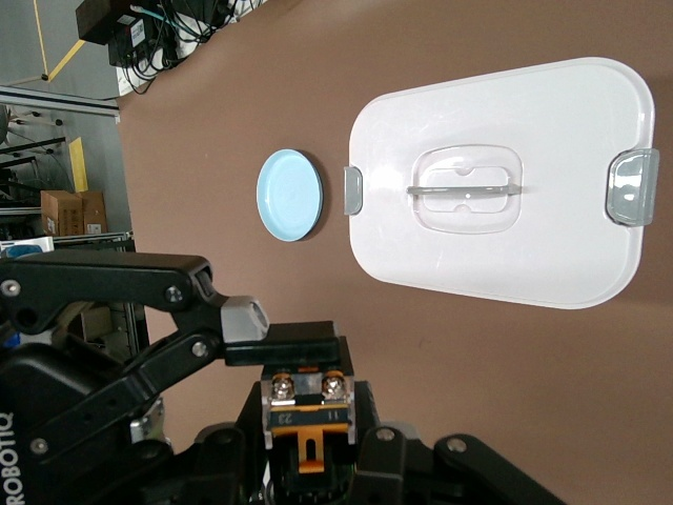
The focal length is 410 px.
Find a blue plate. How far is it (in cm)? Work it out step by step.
Location: (288, 183)
Endpoints: (289, 149), (289, 240)
Size in the image = 240 − 149 = 91 px
True size ≈ 17.7 cm
Depth = focal length × true size / size in the image = 410 × 17.7 / 91 = 79.7 cm
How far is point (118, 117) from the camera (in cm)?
126.7
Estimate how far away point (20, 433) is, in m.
0.129
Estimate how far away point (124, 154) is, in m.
1.281
